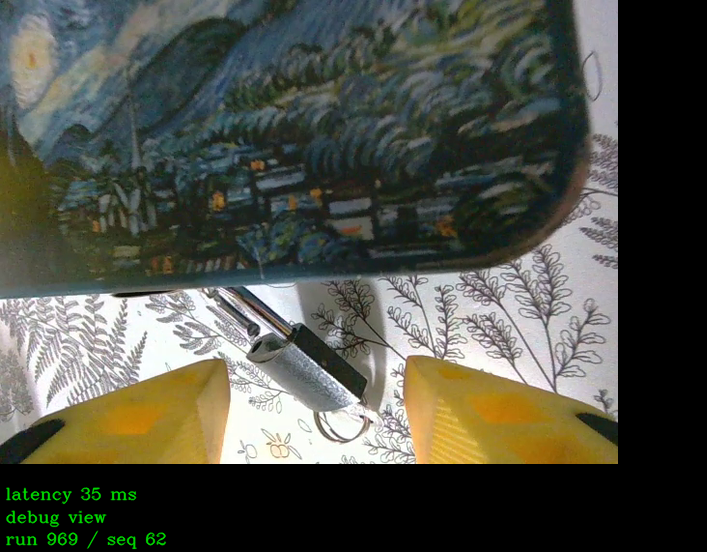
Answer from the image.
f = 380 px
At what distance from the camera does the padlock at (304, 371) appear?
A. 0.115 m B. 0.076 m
A
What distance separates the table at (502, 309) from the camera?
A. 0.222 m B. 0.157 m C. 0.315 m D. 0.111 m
D
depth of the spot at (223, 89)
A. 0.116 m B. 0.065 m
B
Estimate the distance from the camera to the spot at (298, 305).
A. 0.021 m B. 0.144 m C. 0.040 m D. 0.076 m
B
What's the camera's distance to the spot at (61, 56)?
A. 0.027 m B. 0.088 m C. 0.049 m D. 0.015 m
B
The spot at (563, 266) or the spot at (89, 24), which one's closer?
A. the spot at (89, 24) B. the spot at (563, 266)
A
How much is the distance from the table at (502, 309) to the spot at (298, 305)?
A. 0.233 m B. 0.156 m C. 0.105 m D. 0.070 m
D
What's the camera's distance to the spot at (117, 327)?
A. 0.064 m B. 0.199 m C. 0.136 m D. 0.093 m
B
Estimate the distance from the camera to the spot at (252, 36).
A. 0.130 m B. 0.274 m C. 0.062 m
C
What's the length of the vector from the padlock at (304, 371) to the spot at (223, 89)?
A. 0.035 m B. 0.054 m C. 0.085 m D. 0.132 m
C
